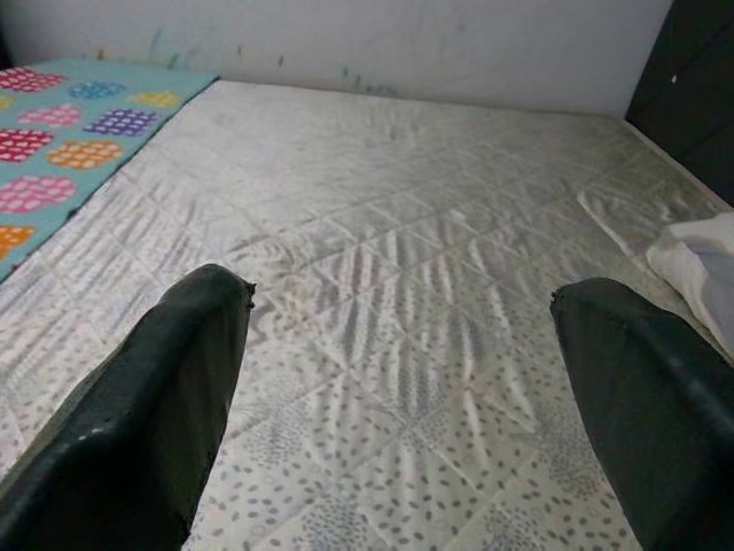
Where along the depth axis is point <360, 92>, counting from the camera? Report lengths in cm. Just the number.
132.9
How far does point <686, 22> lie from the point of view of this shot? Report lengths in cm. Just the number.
110.3
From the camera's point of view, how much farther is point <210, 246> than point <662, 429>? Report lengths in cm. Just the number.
61.5
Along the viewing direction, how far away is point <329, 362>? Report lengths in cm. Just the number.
52.7
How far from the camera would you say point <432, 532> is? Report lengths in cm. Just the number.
39.0
